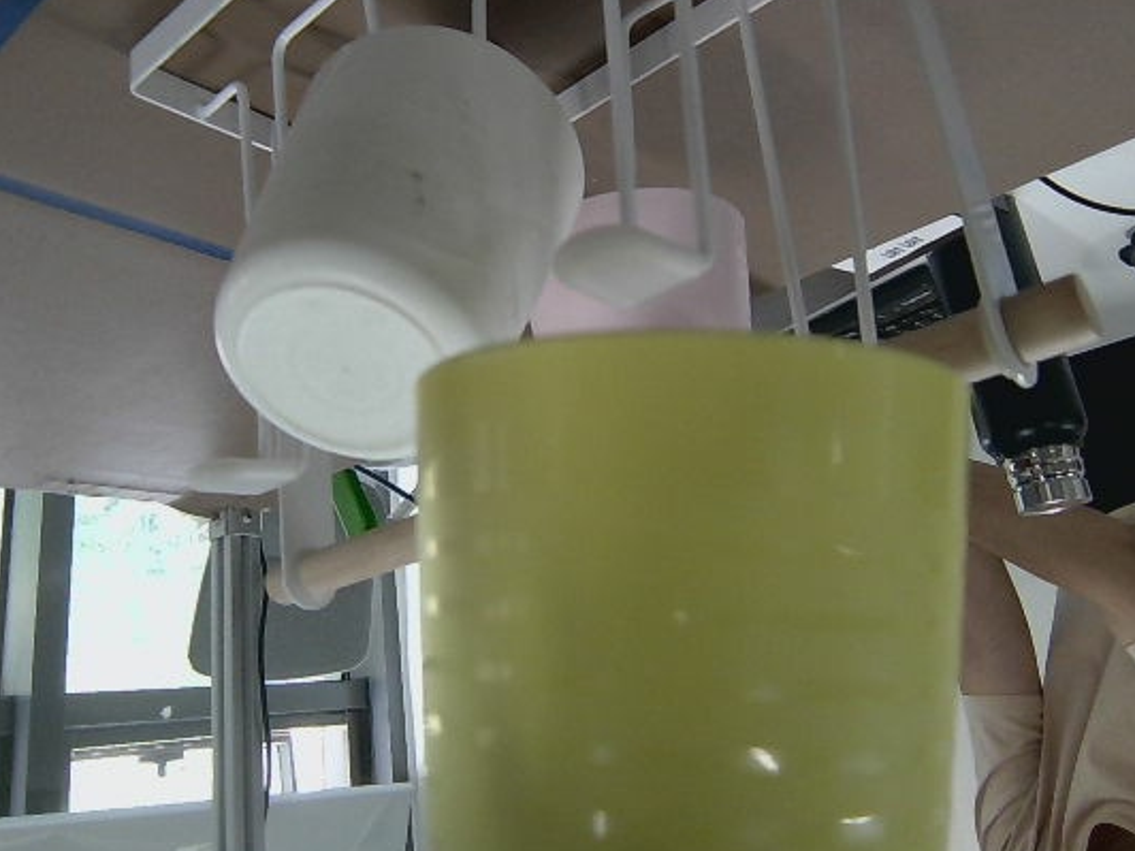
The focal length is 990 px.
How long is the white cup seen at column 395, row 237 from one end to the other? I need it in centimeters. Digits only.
10.3
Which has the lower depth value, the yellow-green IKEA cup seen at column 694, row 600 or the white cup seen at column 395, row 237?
yellow-green IKEA cup
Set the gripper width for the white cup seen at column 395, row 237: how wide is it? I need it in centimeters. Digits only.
6.2
